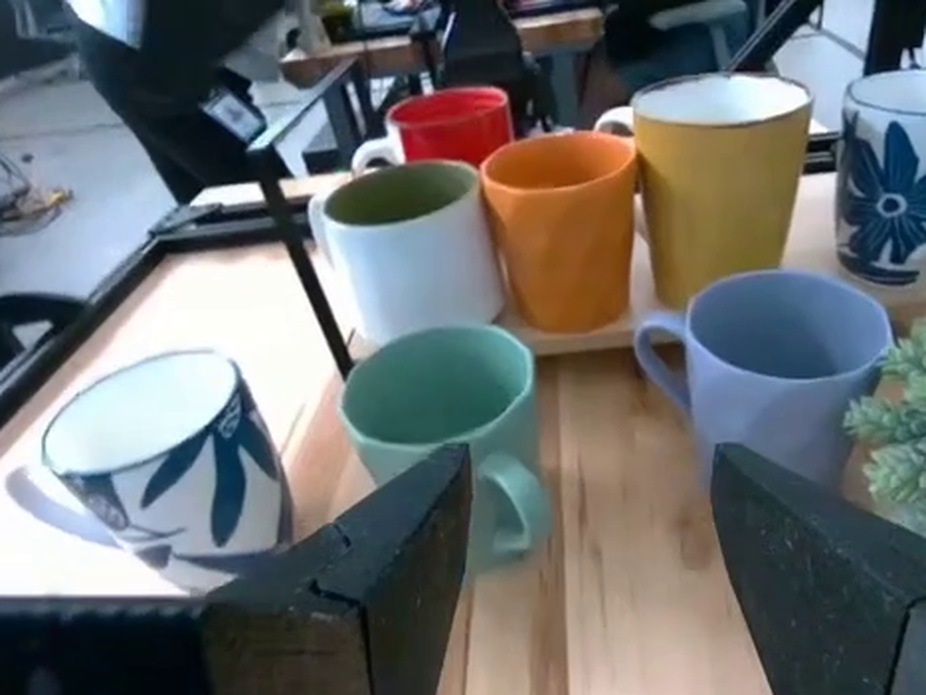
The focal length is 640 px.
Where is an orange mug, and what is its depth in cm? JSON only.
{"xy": [549, 240], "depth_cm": 34.9}
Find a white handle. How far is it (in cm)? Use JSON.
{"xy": [376, 149], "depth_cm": 44.5}
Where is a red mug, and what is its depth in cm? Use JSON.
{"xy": [448, 125], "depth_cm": 44.3}
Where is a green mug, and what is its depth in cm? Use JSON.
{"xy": [440, 389], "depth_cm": 33.1}
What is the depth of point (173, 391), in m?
0.30
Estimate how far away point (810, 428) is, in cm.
27.7
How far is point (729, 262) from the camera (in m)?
0.36
